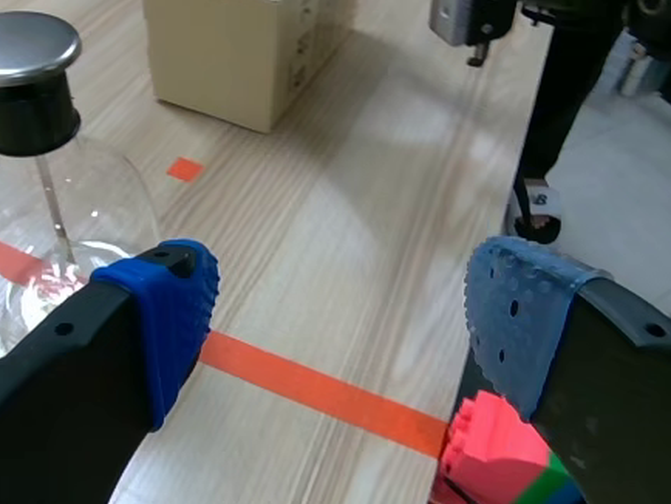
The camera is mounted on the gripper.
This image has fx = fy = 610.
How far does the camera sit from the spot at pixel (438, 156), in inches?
Roughly 17.0in from the viewpoint.

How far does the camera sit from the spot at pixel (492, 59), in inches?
Roughly 20.7in from the viewpoint.

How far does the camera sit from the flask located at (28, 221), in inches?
Roughly 9.7in from the viewpoint.

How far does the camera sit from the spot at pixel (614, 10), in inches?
Roughly 14.4in from the viewpoint.

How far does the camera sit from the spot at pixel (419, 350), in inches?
Roughly 12.8in from the viewpoint.

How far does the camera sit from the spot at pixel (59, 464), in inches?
Roughly 3.3in from the viewpoint.

